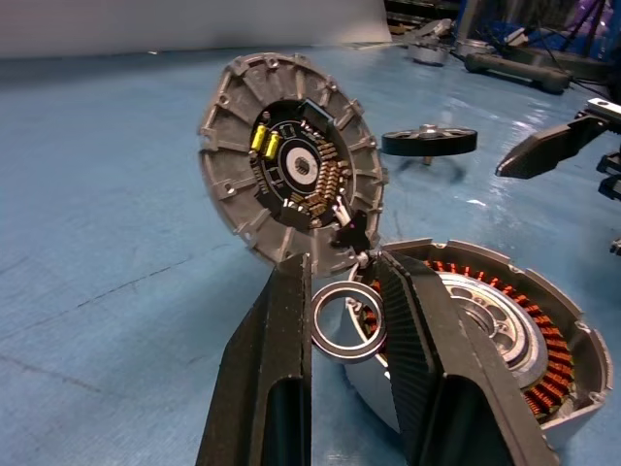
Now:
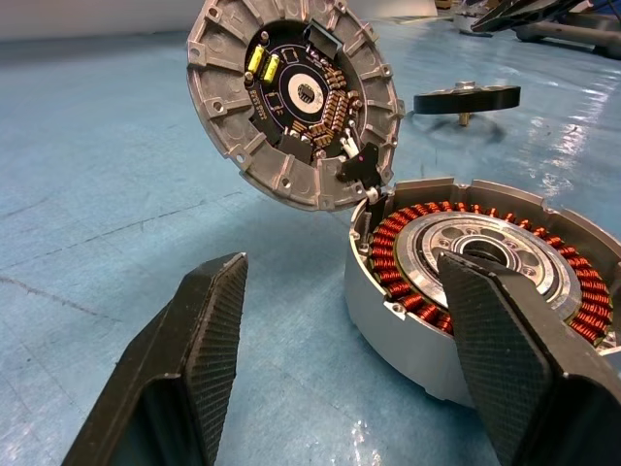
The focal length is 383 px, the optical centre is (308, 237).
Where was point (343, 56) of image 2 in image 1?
[334, 129]
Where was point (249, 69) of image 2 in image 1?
[253, 147]
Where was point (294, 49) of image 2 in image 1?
[291, 124]
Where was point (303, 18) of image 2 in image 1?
[299, 98]
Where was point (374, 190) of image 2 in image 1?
[364, 255]
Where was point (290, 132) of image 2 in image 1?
[289, 204]
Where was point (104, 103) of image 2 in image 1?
[72, 140]
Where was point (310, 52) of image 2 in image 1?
[304, 127]
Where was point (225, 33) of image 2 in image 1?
[233, 117]
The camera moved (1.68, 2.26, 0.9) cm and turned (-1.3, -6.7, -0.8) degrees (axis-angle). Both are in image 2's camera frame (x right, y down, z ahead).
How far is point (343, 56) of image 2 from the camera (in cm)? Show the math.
Same point in image 1: (334, 129)
Lens distortion: small
Without the rotation = (334, 129) rotated by (1.3, 6.7, 0.8) degrees = (382, 119)
Disparity in y = 119 - 56 = 63 px
Pixels from centre = 119 - 237 = -118 px
Depth = (focal length · move down - pixels from centre · move ahead) / disparity = (383 · 2.26 - (-118) · 0.9) / 63 = (865.58 - (-106.2)) / 63 = 971.78 / 63 = 15.4 cm
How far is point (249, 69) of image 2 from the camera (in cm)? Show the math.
Same point in image 1: (253, 147)
Lens distortion: small
Without the rotation = (253, 147) rotated by (1.3, 6.7, 0.8) degrees = (299, 138)
Disparity in y = 138 - 69 = 69 px
Pixels from centre = 138 - 237 = -99 px
Depth = (focal length · move down - pixels from centre · move ahead) / disparity = (383 · 2.26 - (-99) · 0.9) / 69 = (865.58 - (-89.1)) / 69 = 954.68 / 69 = 13.8 cm
